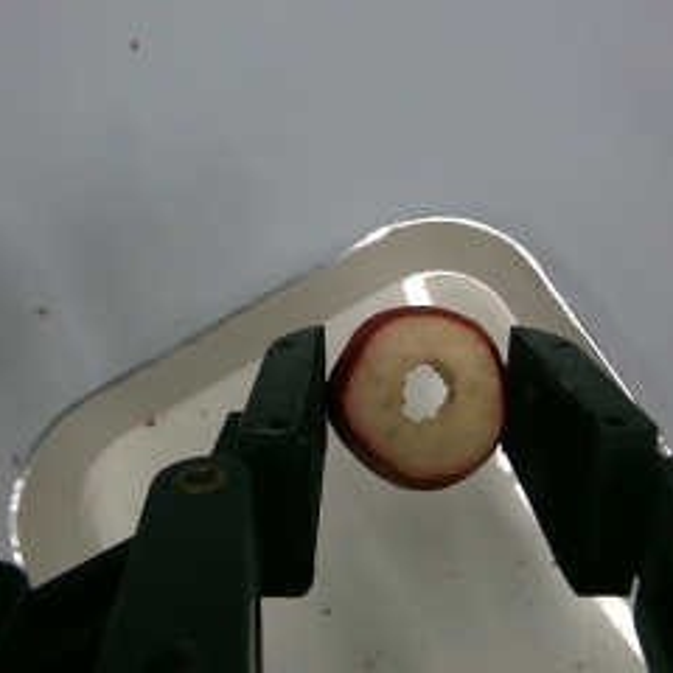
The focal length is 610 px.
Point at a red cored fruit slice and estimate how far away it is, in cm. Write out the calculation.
Location: (419, 349)
Endpoints: (416, 307), (416, 489)
Size in the image = 489 − 307 = 182 px
Actual size ≈ 2.5 cm
Distance from the camera = focal length × actual size / size in the image = 610 × 2.5 / 182 = 8.4 cm
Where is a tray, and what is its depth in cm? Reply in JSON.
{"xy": [441, 595], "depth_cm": 14.9}
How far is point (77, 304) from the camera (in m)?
0.189
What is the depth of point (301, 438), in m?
0.071
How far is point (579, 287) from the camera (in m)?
0.168
